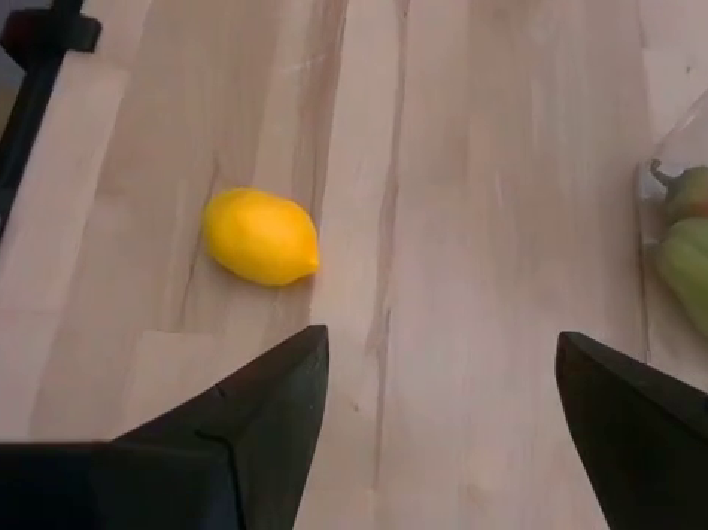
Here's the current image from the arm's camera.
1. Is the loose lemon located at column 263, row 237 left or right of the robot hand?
Left.
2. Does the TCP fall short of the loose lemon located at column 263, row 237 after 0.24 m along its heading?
No.
